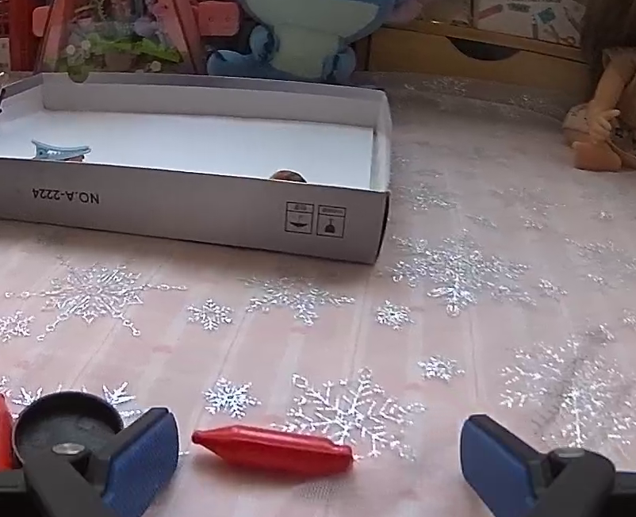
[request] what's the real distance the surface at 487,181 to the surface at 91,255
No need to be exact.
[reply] Around 26 centimeters.
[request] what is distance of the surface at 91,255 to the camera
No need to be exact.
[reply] Around 25 centimeters.
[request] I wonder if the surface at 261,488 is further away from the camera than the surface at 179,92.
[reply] No.
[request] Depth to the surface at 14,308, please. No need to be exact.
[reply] Around 21 centimeters.
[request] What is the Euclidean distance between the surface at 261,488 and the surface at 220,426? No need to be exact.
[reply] Around 3 centimeters.
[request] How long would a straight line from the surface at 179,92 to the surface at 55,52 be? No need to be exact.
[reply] Around 17 centimeters.
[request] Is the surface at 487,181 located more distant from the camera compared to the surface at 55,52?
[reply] No.
